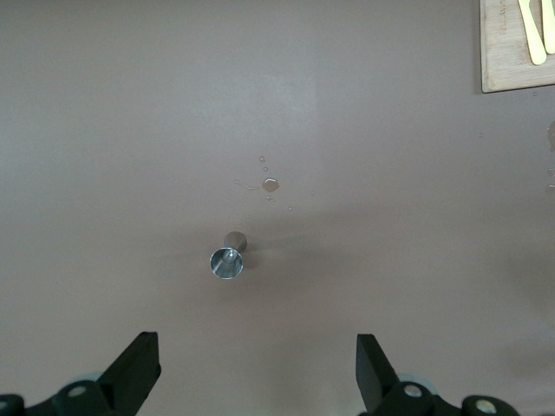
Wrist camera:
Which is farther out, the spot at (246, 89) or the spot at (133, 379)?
The spot at (246, 89).
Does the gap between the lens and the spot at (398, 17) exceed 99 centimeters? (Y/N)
N.
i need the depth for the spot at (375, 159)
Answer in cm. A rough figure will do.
About 58 centimeters.
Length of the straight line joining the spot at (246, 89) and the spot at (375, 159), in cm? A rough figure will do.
About 25 centimeters.
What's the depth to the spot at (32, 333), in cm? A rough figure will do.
About 62 centimeters.
